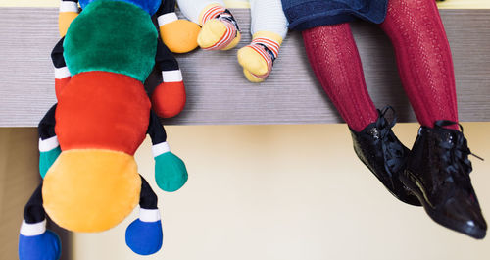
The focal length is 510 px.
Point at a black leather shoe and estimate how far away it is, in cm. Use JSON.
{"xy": [384, 155], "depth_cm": 91.7}
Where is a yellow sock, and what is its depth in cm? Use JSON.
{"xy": [260, 55], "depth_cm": 88.2}
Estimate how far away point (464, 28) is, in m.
1.006
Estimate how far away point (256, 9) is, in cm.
95.9
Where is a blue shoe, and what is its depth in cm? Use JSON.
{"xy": [144, 235], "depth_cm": 83.1}
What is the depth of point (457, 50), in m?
1.018
